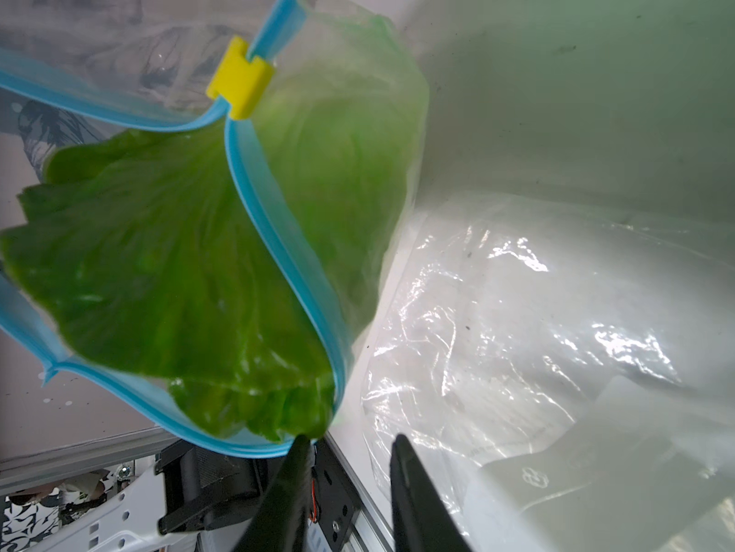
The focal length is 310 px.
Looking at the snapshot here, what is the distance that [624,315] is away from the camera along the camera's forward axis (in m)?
0.175

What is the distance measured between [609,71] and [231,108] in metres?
0.213

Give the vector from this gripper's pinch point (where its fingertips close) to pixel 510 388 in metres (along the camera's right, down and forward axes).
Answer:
(0.101, 0.020, 0.120)

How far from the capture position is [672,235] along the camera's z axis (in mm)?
163

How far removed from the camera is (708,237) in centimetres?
15.5

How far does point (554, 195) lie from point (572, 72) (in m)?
0.070

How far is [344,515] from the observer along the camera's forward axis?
0.322m

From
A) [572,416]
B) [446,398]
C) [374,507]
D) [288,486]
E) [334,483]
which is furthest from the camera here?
[334,483]

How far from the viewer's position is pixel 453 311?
24.8cm

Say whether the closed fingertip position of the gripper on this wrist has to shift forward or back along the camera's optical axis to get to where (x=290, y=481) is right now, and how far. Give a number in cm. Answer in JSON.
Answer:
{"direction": "back", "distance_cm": 2.0}

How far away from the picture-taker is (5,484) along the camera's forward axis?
1.449 feet

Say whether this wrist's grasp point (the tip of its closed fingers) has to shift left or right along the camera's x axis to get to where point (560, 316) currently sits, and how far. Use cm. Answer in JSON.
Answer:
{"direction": "right", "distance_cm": 12.2}

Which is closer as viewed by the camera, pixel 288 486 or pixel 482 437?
pixel 288 486

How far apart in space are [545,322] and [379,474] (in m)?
0.209

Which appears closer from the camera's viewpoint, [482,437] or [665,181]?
[665,181]

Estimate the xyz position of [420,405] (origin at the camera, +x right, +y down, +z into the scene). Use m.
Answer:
(0.044, 0.102, 0.268)

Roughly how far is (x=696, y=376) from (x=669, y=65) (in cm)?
14.4

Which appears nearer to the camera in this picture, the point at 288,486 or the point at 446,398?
the point at 288,486

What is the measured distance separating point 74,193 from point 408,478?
13.7 cm

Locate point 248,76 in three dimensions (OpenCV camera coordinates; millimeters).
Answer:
(-31, -49, 78)

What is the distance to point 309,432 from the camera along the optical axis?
12.2 cm

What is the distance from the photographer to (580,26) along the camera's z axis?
195 millimetres

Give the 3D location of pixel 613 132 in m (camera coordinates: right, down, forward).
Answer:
(0.136, -0.075, 0.182)

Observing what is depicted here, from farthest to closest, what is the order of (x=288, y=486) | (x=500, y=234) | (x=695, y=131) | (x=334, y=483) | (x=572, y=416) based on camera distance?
(x=334, y=483) → (x=500, y=234) → (x=572, y=416) → (x=695, y=131) → (x=288, y=486)

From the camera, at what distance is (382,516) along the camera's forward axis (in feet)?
0.986

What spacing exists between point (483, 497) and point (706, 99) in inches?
8.06

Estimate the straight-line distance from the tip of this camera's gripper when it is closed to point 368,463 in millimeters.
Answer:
254
